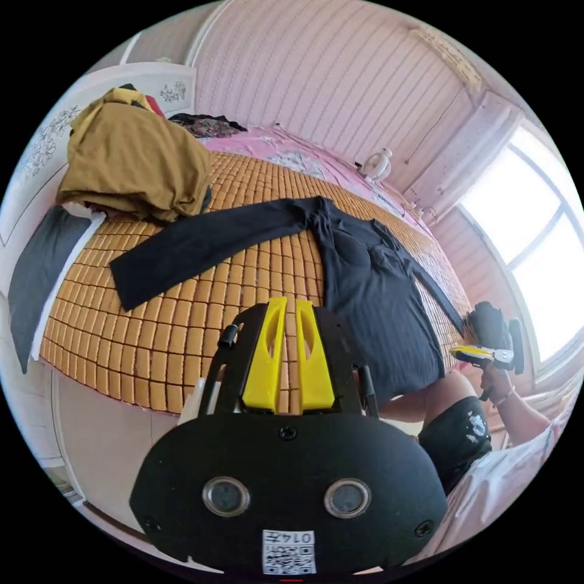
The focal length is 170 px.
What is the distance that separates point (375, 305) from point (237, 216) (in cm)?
33.2

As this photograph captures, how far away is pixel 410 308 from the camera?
15.00 inches

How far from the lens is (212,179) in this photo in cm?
35.7

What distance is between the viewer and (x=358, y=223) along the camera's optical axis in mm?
498

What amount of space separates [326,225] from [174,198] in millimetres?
338

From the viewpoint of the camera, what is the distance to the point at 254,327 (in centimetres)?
9.2

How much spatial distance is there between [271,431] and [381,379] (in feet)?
0.91

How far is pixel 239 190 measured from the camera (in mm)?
365

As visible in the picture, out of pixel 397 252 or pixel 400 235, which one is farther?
pixel 400 235

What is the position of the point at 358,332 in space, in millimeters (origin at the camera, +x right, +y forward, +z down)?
(111, 282, 60)

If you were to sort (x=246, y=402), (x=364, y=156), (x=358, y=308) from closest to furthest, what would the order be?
(x=246, y=402), (x=358, y=308), (x=364, y=156)

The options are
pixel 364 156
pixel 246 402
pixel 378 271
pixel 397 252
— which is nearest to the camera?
pixel 246 402

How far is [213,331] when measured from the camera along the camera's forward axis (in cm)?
20.1

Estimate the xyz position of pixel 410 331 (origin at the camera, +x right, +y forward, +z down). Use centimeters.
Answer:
(27.2, 34.3, 7.9)

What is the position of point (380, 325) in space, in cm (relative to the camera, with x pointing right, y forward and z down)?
(17.0, 31.3, 5.5)

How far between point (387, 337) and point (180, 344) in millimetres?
345

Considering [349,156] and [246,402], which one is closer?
[246,402]

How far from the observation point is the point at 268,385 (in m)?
0.07

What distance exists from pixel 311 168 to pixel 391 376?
838mm

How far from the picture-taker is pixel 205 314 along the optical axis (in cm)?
20.9

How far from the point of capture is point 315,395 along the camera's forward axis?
0.06m

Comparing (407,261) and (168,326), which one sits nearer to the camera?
(168,326)

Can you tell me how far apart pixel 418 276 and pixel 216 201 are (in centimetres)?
63.6
